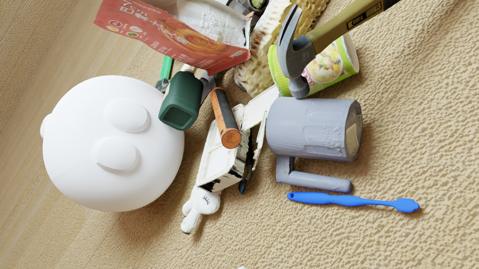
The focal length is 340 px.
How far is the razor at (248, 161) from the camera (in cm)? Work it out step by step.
Edge pixels: (251, 131), (239, 192)
True size parallel to the image plane ≈ 10.8 cm
Size in the image = √((251 - 239)² + (192 - 131)²) = 62 px
Distance from the camera = focal length · true size / size in the image = 340 · 10.8 / 62 = 59.2 cm
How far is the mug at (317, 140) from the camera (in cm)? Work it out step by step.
Edge pixels: (266, 137), (361, 137)
True size parallel to the image plane ≈ 12.8 cm
Size in the image = 361 - 266 = 95 px
Distance from the camera = focal length · true size / size in the image = 340 · 12.8 / 95 = 45.8 cm
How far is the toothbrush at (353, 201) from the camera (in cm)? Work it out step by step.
Edge pixels: (287, 194), (420, 206)
True size parallel to the image plane ≈ 17.0 cm
Size in the image = √((420 - 287)² + (206 - 194)²) = 134 px
Distance from the camera = focal length · true size / size in the image = 340 · 17.0 / 134 = 43.1 cm
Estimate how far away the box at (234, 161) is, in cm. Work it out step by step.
Edge pixels: (275, 85), (196, 185)
True size parallel to the image plane ≈ 20.5 cm
Size in the image = √((275 - 196)² + (185 - 85)²) = 127 px
Distance from the camera = focal length · true size / size in the image = 340 · 20.5 / 127 = 54.9 cm
